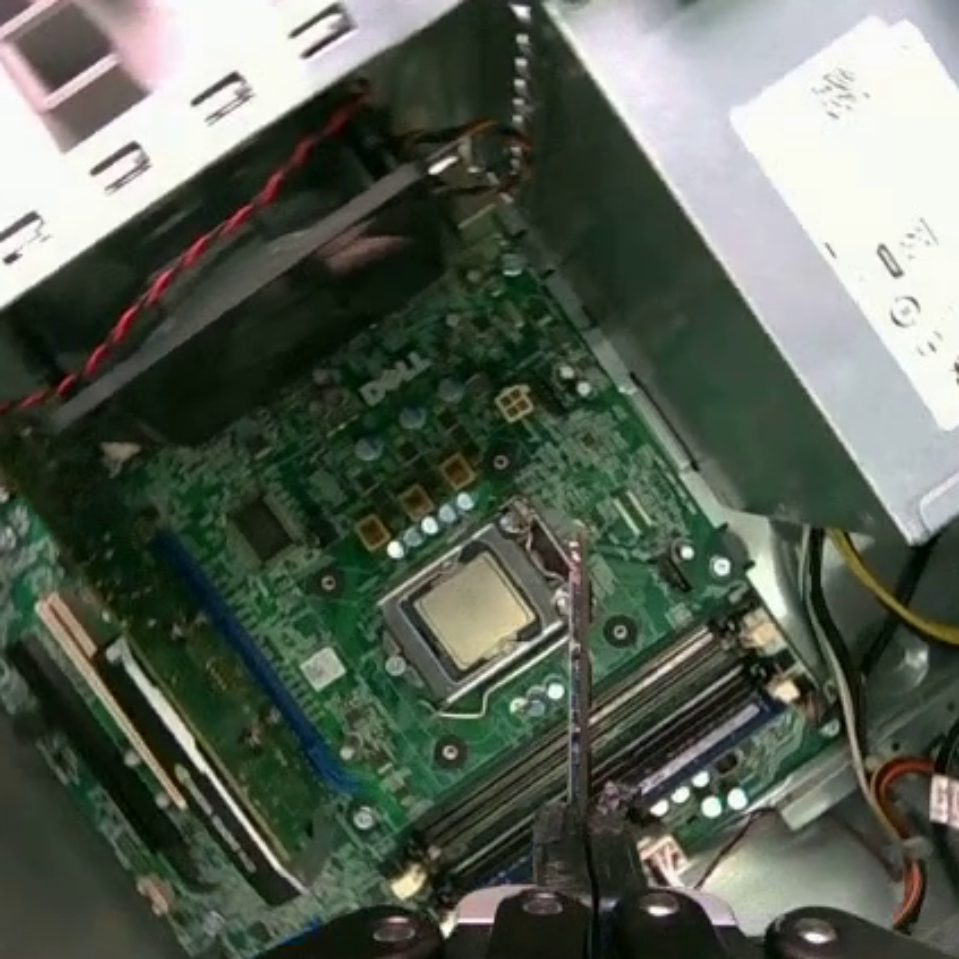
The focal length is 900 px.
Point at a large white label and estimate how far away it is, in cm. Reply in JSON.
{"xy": [871, 143], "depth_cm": 18.3}
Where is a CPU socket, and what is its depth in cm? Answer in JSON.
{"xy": [477, 615], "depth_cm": 31.9}
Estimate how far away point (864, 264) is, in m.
0.18
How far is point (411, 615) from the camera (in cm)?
31.8
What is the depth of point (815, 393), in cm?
18.4
